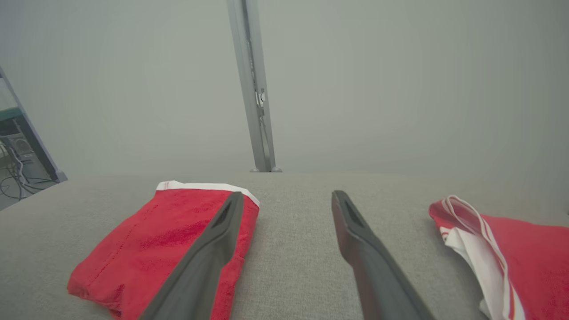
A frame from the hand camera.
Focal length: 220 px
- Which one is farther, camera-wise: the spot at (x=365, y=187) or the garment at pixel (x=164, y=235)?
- The spot at (x=365, y=187), it's more distant.
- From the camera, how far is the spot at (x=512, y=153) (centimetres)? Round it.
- Its depth is about 57cm.
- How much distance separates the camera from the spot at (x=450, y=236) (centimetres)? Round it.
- That's 22cm.
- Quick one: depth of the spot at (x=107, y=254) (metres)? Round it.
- Estimated at 0.21m.
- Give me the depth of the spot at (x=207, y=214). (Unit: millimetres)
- Looks like 239mm.
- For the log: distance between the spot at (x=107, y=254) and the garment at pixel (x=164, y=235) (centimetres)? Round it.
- 5cm
